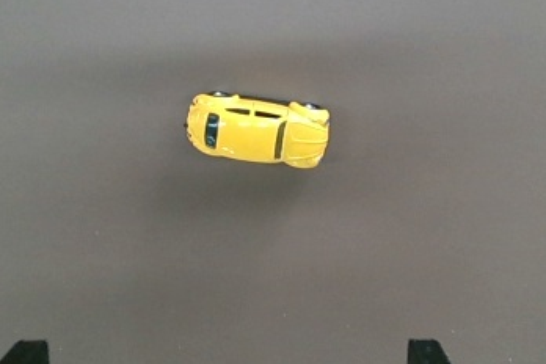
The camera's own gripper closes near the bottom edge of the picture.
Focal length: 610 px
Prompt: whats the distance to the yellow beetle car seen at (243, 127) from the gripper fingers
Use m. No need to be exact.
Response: 0.27 meters

